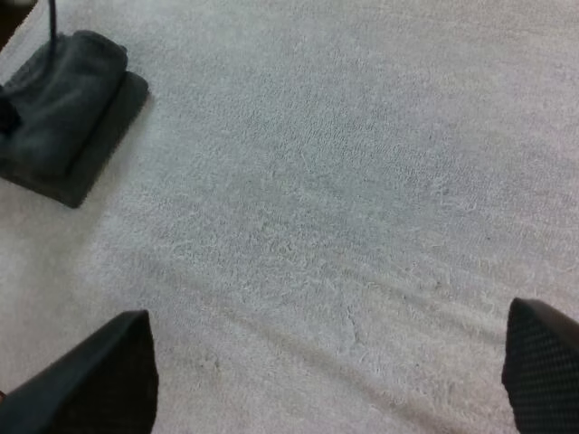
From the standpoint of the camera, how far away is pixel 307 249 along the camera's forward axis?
45.5cm

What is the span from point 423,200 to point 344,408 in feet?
0.562

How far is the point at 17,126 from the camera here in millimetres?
540

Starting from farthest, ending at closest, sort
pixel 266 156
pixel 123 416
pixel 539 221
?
pixel 266 156
pixel 539 221
pixel 123 416

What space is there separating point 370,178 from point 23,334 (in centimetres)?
34.4

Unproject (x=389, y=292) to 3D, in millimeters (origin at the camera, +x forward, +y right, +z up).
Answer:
(419, 71, -51)

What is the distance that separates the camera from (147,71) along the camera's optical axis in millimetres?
596

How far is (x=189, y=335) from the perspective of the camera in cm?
45.7

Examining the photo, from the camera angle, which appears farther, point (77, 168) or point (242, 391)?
point (77, 168)

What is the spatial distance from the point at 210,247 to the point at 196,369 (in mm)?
105

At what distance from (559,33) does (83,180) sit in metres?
0.449

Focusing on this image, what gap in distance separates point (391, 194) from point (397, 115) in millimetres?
77

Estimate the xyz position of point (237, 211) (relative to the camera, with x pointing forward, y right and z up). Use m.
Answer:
(0.491, -0.052, 0.013)

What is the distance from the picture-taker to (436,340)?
0.396 meters

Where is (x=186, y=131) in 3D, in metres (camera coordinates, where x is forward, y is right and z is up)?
(0.545, -0.108, 0.093)

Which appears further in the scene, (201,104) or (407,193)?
(201,104)

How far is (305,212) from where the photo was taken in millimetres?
469

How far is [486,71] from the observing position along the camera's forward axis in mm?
469

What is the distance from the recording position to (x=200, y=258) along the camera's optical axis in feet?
1.585

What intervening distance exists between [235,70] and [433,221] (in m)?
0.261

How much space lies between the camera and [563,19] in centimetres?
46.6

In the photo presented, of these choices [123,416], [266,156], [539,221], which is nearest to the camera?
[123,416]

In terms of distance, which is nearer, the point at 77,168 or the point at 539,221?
the point at 539,221
